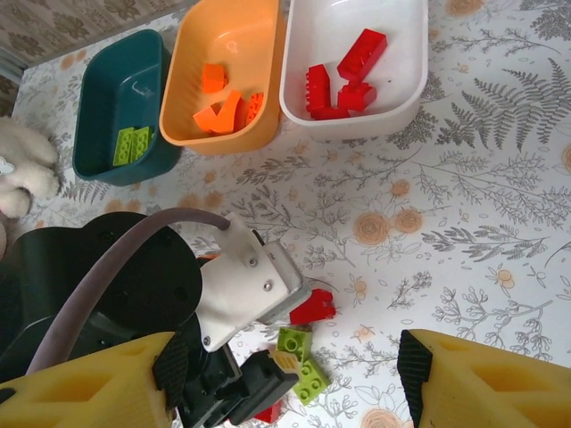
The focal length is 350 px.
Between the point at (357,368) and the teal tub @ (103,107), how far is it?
The 3D distance between the teal tub @ (103,107) and the point at (357,368) comes to 567 millimeters.
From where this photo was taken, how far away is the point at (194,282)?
Along the camera's viewing axis, the point at (194,282) is 159 millimeters out.
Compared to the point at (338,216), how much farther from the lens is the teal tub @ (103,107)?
Seen from the camera, the teal tub @ (103,107) lies further off than the point at (338,216) by about 180 millimeters.
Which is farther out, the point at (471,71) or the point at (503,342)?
Of the point at (471,71) and the point at (503,342), the more remote from the camera is the point at (471,71).
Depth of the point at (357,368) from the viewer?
The camera depth at the point at (357,368) is 357 millimeters.
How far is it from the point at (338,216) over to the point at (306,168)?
The segment joining the point at (338,216) and the point at (306,168) has a length of 77 millimeters.
